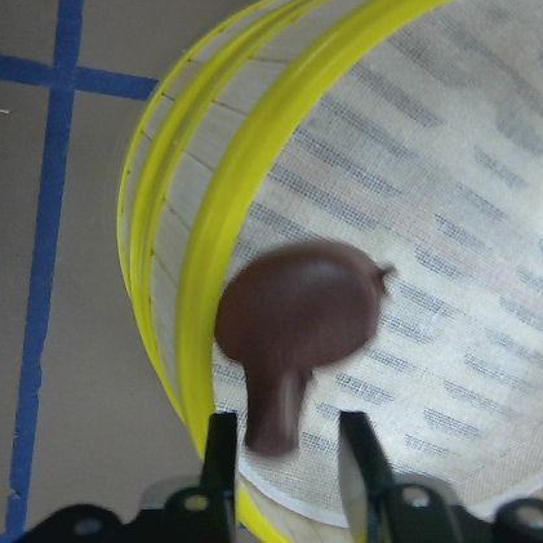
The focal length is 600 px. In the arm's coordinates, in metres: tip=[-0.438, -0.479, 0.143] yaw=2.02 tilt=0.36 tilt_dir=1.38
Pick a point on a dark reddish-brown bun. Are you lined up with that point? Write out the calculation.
Dark reddish-brown bun: pixel (296, 311)
Where the gripper would land: (288, 449)
Error right in the image ≈ 0.006 m
Error up in the image ≈ 0.035 m
Image right, in the arm's axes = (cos(yaw), sin(yaw)) = (cos(2.02), sin(2.02)) = (-0.434, 0.901)
Image up, in the arm's axes = (-sin(yaw), cos(yaw)) = (-0.901, -0.434)
Move = error right × image right + error up × image up = 0.006 × (-0.434, 0.901) + 0.035 × (-0.901, -0.434) = (-0.034, -0.010) m
Target = tip + move = (-0.438, -0.479) + (-0.034, -0.010) = (-0.472, -0.489) m
Length of the move = √((-0.034)² + (-0.010)²) = 0.035 m
Lined up (within 0.02 m)? 0.035 ≥ 0.02, so no
